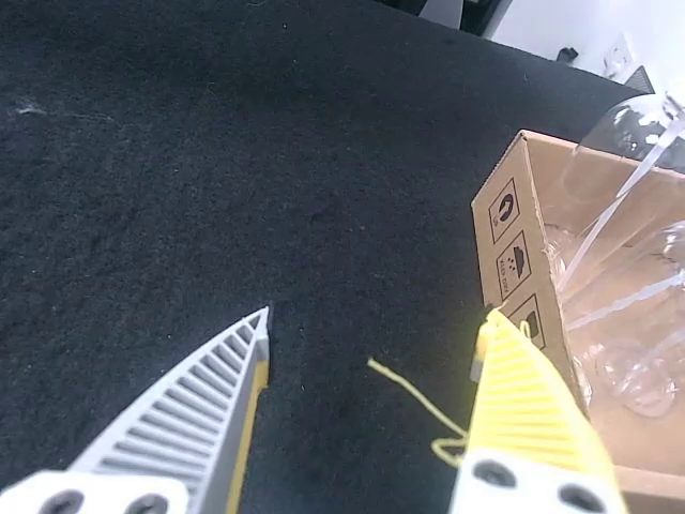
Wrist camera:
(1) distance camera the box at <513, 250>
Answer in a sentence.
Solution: Measured from the camera, the box at <513, 250> is 212 mm away.
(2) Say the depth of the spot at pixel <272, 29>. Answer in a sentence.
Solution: Measured from the camera, the spot at pixel <272, 29> is 335 mm away.
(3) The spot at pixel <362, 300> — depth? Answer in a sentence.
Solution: The distance between the camera and the spot at pixel <362, 300> comes out to 217 mm.
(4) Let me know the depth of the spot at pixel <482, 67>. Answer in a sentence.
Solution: Measured from the camera, the spot at pixel <482, 67> is 365 mm away.
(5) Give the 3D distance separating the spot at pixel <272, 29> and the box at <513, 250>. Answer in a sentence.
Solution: Measured in 3D, the distance from the spot at pixel <272, 29> to the box at <513, 250> is 229 mm.
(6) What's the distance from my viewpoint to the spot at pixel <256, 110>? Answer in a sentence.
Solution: Looking through the camera, the spot at pixel <256, 110> is about 280 mm away.
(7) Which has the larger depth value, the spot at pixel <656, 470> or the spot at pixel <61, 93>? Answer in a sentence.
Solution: Of the two, the spot at pixel <656, 470> and the spot at pixel <61, 93>, the farther is the spot at pixel <61, 93>.
